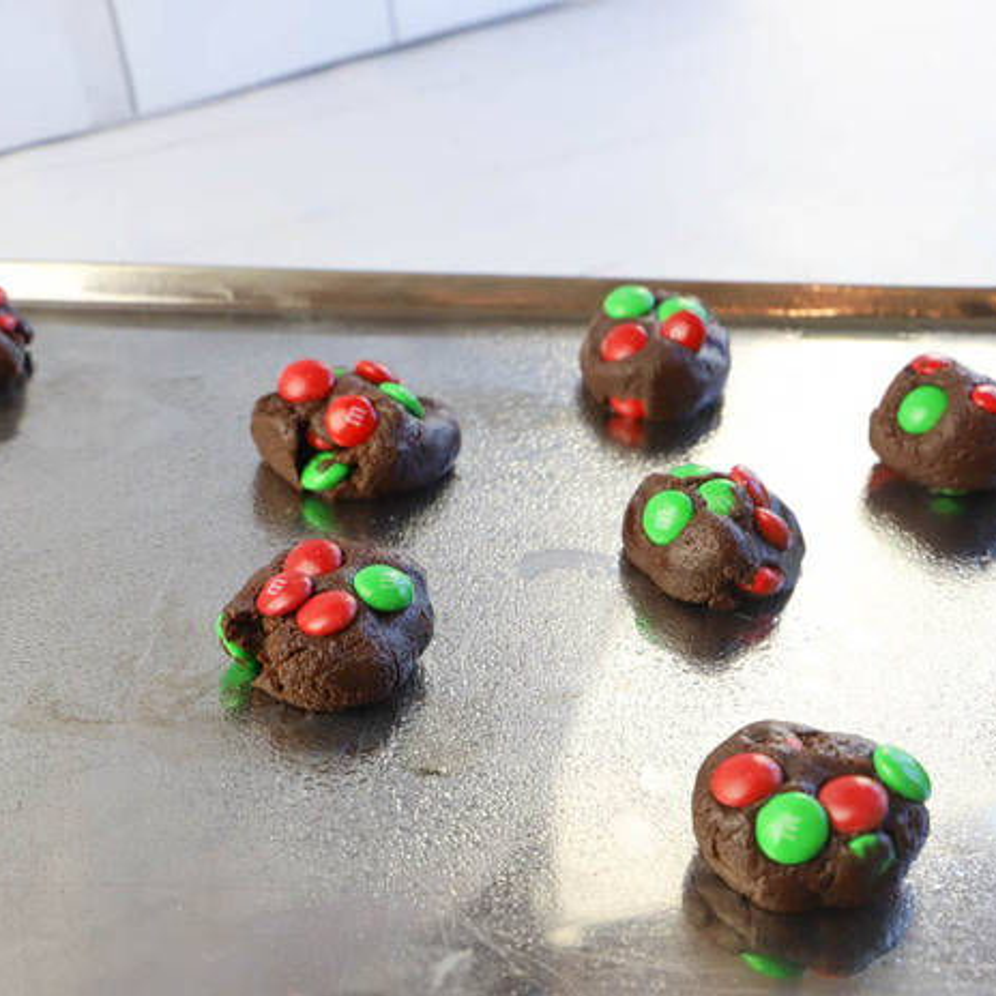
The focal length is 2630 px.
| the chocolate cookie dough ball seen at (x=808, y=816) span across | 1.7 in. |
